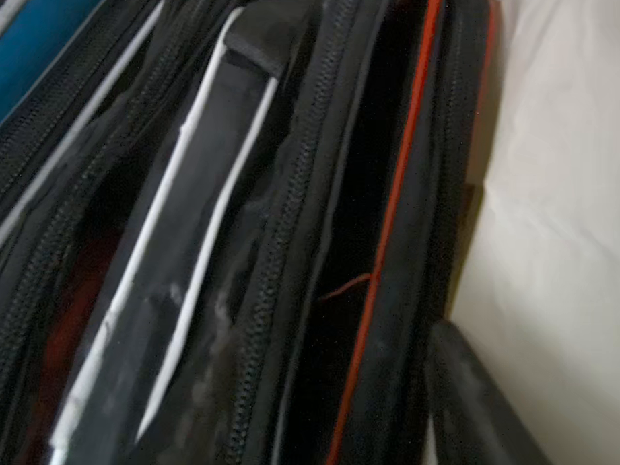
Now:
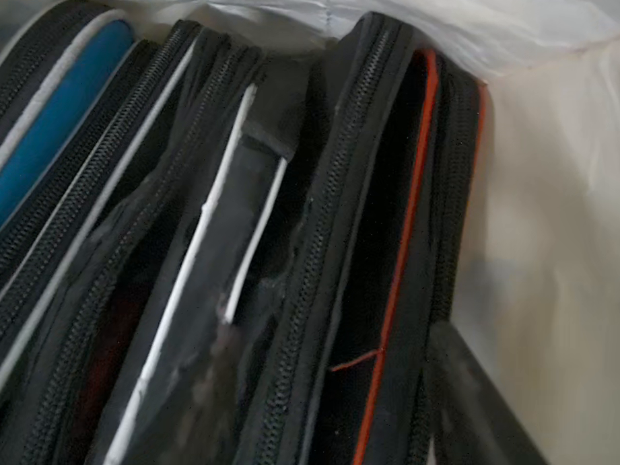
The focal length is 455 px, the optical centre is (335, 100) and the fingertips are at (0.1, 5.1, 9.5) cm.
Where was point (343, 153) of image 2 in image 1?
[333, 54]
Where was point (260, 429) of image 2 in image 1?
[238, 361]
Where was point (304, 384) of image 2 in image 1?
[288, 310]
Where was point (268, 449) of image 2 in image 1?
[246, 382]
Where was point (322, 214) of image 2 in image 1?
[310, 122]
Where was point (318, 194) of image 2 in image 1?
[305, 103]
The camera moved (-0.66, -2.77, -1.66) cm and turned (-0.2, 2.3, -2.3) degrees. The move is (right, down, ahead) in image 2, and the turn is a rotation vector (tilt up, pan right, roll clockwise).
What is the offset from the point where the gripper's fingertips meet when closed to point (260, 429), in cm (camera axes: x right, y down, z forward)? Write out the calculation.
Match in image 1: (238, 361)
Lens distortion: small, but non-square pixels can throw off triangulation
Depth by eye ≈ 12.9 cm
Right of the camera ≈ -2.1 cm
Down from the camera ≈ 8.7 cm
Offset = (right, down, depth) - fingertips = (-2.1, 8.7, 12.9) - (0.1, 5.1, 9.5) = (-2.2, 3.6, 3.4) cm
Would the fingertips close on that exact spot? no
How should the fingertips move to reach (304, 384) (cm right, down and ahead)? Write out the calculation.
Match in image 1: (288, 310)
Lens distortion: small, but non-square pixels can throw off triangulation
Depth by eye ≈ 13.2 cm
Right of the camera ≈ -0.9 cm
Down from the camera ≈ 7.7 cm
Offset = (right, down, depth) - fingertips = (-0.9, 7.7, 13.2) - (0.1, 5.1, 9.5) = (-1.0, 2.6, 3.7) cm
Would the fingertips close on that exact spot? no
